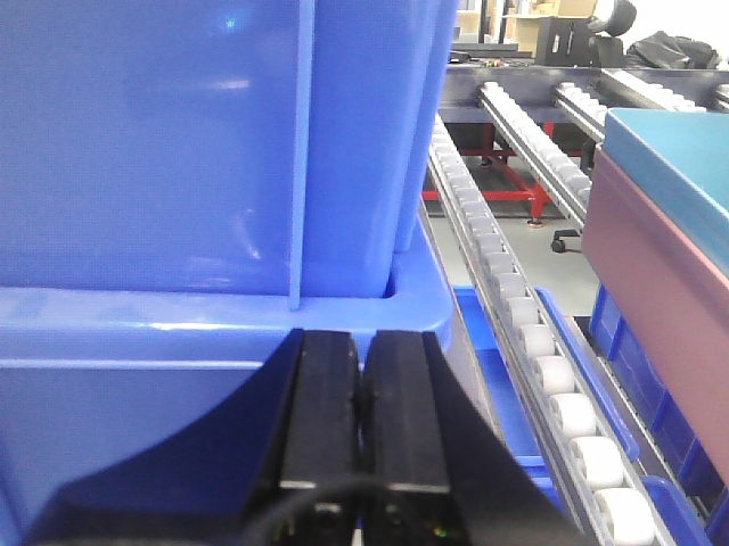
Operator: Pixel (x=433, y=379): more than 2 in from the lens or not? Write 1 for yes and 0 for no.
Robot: 1
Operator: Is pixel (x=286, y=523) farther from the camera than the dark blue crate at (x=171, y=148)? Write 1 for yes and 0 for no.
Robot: 0
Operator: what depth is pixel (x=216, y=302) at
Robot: 7.5 in
